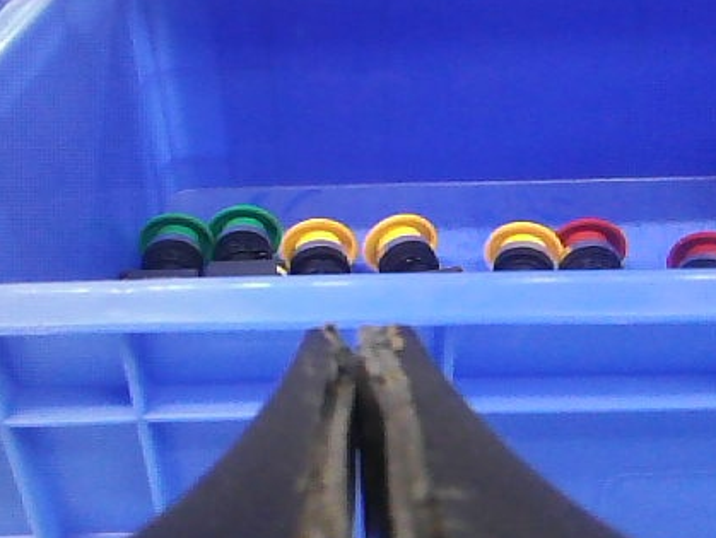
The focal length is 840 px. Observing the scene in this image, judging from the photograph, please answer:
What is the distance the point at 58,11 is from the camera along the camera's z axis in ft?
1.062

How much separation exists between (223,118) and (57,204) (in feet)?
0.554

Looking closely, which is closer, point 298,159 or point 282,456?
point 282,456

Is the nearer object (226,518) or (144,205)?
(226,518)

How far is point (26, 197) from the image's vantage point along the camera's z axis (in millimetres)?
290

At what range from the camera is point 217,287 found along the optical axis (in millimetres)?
169

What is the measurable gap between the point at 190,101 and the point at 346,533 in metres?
0.411

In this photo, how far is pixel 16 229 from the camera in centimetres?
28.2

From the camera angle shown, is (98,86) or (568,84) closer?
(98,86)

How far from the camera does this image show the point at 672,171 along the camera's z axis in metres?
0.502

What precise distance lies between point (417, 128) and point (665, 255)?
0.493 ft

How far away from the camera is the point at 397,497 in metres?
0.081

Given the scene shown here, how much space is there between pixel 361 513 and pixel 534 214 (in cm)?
37.9

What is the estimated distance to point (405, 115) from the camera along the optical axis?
1.556ft

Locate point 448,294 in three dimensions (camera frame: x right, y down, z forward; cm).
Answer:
(1.8, 0.5, 16.8)

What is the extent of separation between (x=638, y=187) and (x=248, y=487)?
459 millimetres

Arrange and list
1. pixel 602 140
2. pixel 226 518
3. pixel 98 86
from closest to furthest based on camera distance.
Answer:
1. pixel 226 518
2. pixel 98 86
3. pixel 602 140

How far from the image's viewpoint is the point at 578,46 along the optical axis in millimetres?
452

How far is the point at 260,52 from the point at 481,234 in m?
0.156

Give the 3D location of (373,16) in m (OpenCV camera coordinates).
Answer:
(0.008, -0.134, 0.438)

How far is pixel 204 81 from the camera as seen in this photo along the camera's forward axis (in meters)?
0.459

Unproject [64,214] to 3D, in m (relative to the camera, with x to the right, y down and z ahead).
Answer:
(-0.114, -0.021, 0.326)

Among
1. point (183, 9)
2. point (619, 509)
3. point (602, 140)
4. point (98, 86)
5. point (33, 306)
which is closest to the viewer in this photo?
point (33, 306)
